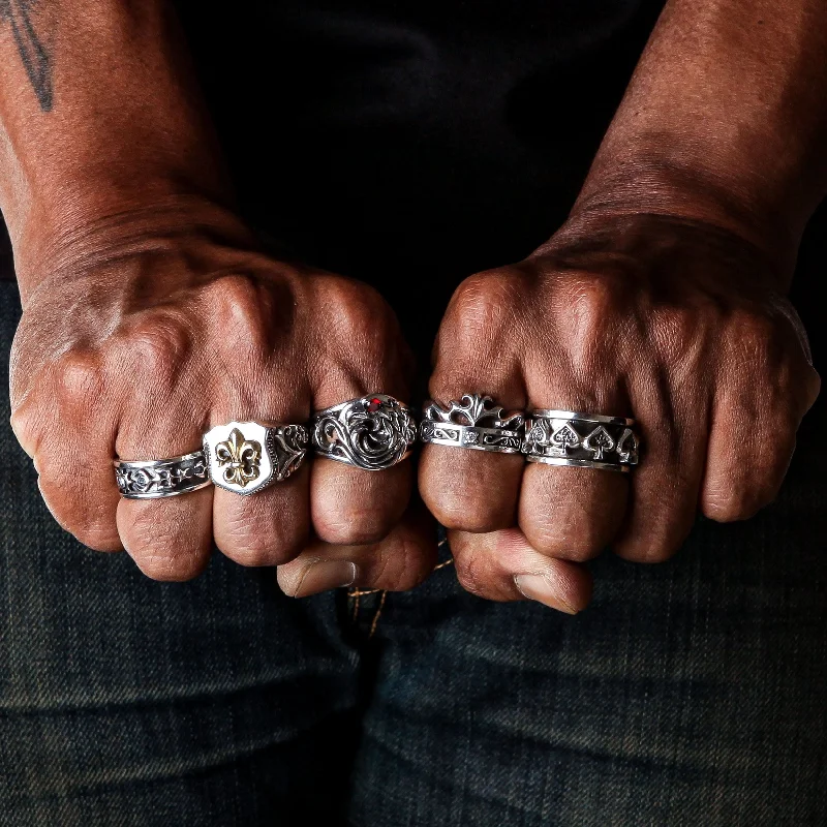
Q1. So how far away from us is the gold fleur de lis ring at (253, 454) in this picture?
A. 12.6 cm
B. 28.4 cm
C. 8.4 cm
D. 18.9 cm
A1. B.

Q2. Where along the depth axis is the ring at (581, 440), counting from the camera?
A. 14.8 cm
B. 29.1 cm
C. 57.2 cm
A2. B.

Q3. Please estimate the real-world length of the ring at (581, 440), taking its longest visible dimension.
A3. 2.4 cm.

